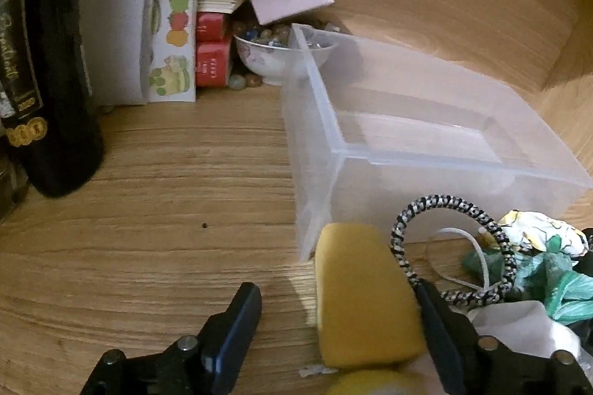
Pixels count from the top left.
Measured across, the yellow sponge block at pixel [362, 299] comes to 4 cm.
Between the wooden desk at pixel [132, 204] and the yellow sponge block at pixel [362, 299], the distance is 15 cm.
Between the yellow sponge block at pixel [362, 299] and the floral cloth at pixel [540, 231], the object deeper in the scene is the floral cloth.
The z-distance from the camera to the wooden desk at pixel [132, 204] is 14 cm.
